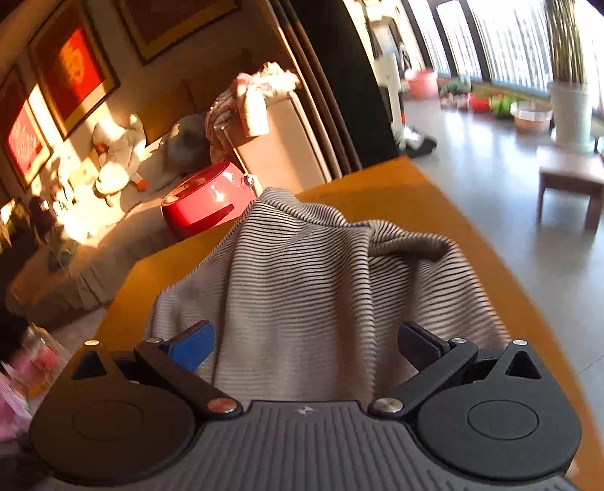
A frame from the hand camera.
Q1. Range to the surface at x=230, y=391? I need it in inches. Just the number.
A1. 6.3

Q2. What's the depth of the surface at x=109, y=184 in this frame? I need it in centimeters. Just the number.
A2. 141.8

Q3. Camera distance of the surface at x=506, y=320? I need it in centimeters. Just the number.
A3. 15.1

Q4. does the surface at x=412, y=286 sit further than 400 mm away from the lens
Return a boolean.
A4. False

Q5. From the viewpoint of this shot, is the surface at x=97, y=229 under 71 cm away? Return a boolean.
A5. False

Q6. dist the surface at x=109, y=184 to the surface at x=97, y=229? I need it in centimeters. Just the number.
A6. 42.3

